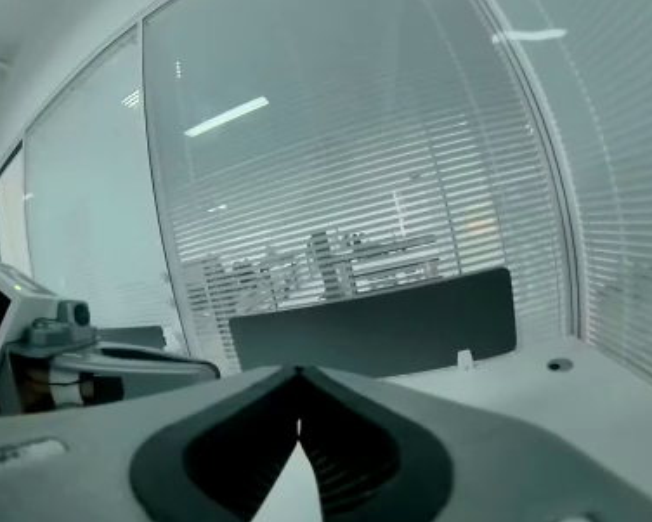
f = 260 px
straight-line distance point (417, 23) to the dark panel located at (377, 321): 89.1 cm
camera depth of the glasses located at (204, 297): no glasses in view
